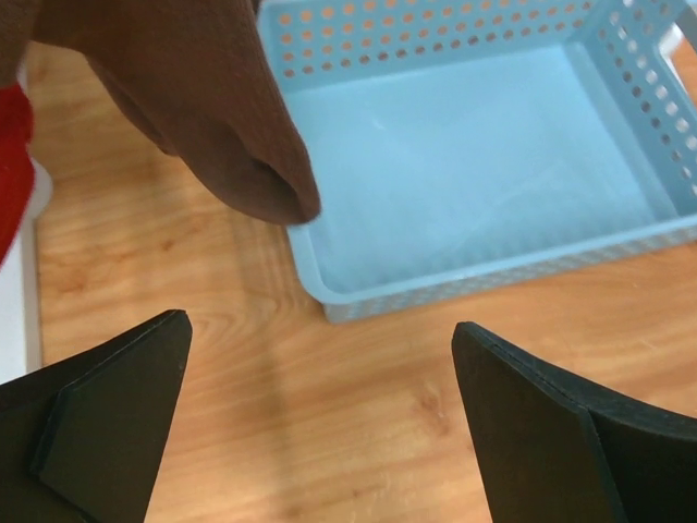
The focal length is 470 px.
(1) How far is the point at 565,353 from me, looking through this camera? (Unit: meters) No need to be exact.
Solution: Around 0.31 meters.
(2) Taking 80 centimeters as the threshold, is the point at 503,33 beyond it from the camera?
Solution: no
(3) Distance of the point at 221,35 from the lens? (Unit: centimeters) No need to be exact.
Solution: Estimated at 15 centimeters.
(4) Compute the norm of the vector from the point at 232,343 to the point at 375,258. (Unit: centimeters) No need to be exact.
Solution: Estimated: 11 centimeters.
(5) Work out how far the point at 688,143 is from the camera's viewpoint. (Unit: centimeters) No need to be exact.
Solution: Maybe 34 centimeters.
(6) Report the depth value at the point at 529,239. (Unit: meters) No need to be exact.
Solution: About 0.34 meters.
